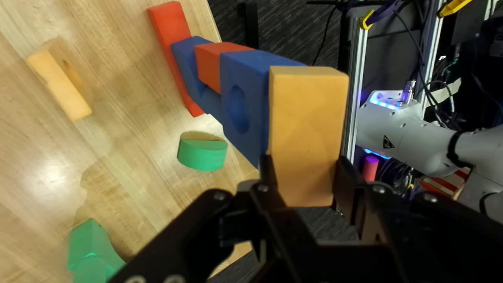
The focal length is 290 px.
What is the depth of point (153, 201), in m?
0.493
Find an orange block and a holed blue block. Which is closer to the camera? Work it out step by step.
Orange block: at (208, 51), depth ≈ 26.2 cm
Holed blue block: at (245, 65), depth ≈ 20.0 cm
Depths: 20.0 < 26.2
Closer: holed blue block
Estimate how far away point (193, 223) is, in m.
0.100
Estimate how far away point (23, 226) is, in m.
0.418
